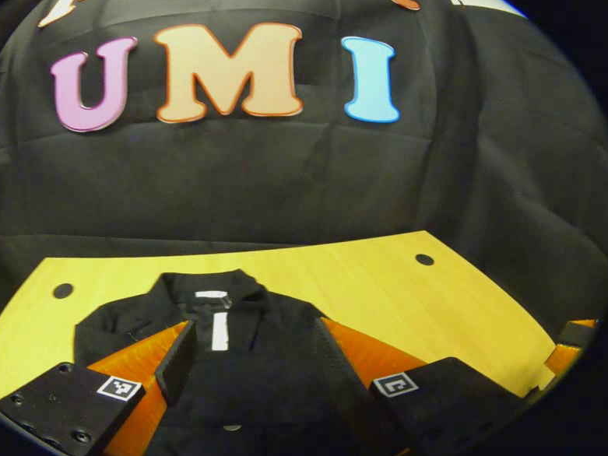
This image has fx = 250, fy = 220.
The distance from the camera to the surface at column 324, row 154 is 0.59m.
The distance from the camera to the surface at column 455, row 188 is 0.61m.
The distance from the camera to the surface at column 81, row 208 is 0.48m.
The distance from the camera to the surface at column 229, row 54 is 0.40m.
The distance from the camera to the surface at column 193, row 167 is 0.53m.
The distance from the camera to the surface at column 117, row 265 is 0.42m.
